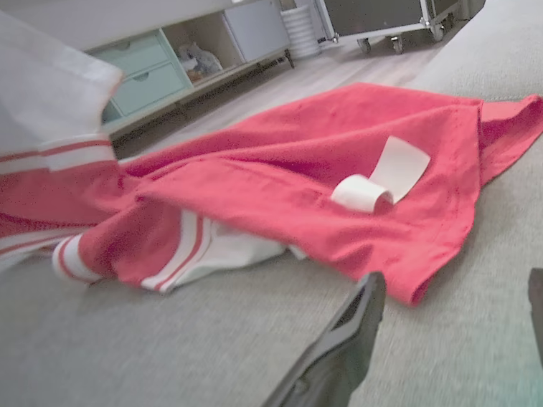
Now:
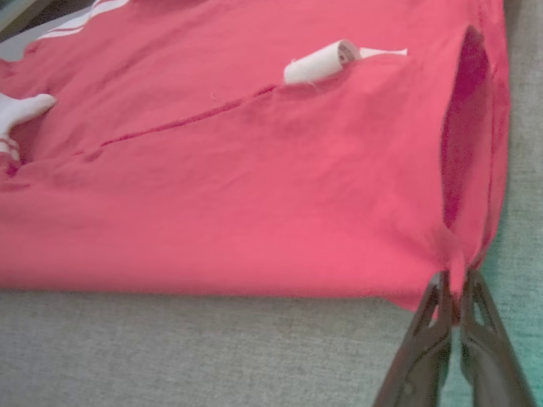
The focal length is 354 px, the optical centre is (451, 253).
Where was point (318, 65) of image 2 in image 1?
moved
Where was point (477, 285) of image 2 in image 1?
on the gripper
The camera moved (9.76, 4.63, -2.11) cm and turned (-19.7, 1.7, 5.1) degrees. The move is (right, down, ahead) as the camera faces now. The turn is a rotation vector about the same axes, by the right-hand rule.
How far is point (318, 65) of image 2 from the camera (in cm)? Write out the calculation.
Same point in image 1: it moved, so can't triangulate
Estimated depth ≈ 12.9 cm
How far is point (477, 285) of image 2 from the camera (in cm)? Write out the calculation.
Same point in image 1: it moves with the camera, so can't triangulate
Estimated depth ≈ 9.2 cm
